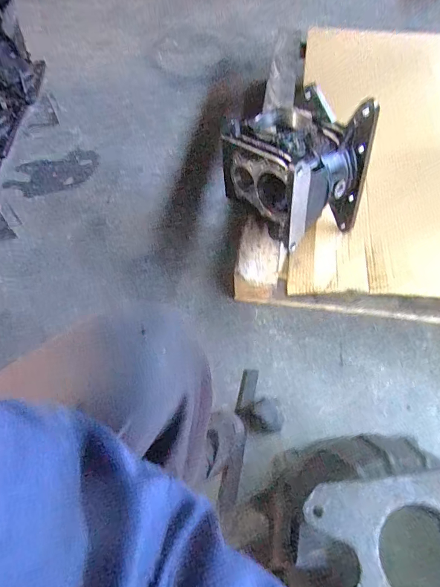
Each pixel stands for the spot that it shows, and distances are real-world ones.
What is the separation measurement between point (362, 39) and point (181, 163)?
59.7 centimetres

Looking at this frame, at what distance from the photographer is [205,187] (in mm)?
1035

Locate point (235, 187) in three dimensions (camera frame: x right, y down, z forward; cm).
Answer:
(3.1, -21.0, 75.0)

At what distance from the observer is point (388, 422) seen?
2.333 feet

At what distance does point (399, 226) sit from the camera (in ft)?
2.570

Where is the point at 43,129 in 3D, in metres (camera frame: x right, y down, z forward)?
(-0.600, -0.557, 1.277)

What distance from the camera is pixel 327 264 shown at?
744mm

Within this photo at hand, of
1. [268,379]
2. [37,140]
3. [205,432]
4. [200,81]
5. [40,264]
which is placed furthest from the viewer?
[200,81]

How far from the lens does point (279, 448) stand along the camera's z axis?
27.09 inches

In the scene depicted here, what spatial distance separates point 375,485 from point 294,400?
0.259 m

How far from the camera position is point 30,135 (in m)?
1.330

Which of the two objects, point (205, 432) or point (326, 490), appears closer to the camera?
point (326, 490)

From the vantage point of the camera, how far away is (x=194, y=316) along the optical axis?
888 mm

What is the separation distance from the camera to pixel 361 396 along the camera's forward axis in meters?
0.746

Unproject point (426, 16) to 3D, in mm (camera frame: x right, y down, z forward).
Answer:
(1149, -1540, 2095)

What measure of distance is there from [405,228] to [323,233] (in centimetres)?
16.5

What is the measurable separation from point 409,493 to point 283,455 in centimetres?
23.9

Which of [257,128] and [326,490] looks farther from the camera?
[257,128]

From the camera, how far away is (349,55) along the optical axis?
3.330 feet

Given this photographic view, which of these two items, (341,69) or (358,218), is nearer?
(358,218)

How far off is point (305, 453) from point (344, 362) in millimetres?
211

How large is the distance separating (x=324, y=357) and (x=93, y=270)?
60.7 centimetres

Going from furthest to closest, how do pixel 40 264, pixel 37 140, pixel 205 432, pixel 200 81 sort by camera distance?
pixel 200 81
pixel 37 140
pixel 40 264
pixel 205 432
